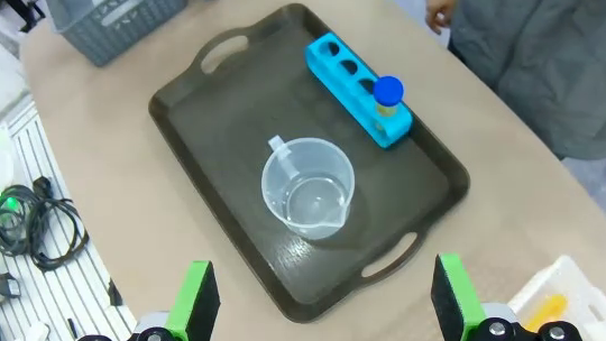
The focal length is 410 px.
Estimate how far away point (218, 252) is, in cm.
50.9
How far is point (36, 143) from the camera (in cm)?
74.2
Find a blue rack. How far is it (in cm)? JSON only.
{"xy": [345, 75], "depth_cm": 54.0}
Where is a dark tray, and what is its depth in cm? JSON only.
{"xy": [218, 118], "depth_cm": 57.4}
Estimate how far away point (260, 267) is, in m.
0.48
